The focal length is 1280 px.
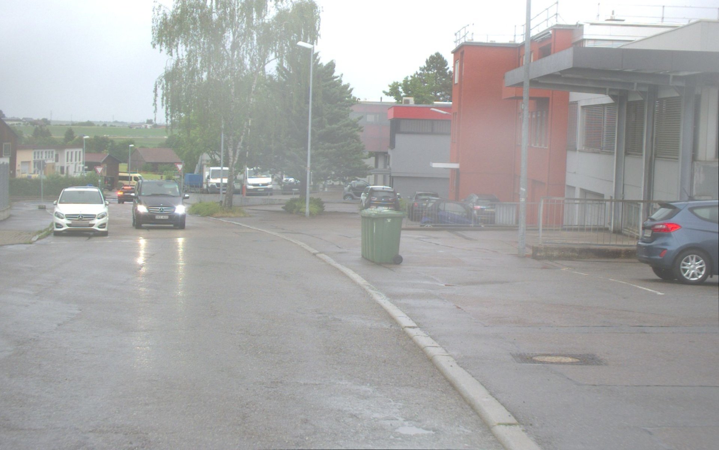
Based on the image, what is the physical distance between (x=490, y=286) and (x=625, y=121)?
29.6 meters

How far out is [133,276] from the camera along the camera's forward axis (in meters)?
22.4

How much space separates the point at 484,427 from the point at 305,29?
55.7 meters

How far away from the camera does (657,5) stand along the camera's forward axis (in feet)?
187

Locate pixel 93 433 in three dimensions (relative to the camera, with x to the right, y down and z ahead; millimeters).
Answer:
(-1701, 1360, 8262)

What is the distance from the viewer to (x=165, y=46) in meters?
65.1

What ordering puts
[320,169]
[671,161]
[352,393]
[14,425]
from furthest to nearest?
1. [320,169]
2. [671,161]
3. [352,393]
4. [14,425]

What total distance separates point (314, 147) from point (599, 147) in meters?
18.3

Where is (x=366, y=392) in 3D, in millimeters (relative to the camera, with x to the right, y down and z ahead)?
(71, 1338, 10078)

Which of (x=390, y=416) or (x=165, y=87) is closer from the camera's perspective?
(x=390, y=416)

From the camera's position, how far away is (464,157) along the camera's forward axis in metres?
76.0

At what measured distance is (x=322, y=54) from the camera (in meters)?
64.4

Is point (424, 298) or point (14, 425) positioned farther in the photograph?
point (424, 298)

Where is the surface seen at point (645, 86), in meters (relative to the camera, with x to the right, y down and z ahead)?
(9.02, -4.17, 40.20)

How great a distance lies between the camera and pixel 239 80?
2556 inches

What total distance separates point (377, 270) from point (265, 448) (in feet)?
52.1

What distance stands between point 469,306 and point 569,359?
4865 millimetres

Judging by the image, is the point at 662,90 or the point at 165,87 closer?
the point at 662,90

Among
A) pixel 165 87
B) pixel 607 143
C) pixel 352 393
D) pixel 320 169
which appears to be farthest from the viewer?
pixel 165 87

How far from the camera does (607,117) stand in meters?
51.4

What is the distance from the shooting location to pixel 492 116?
7030 centimetres

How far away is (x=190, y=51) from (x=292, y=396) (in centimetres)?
5677

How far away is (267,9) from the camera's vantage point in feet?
210
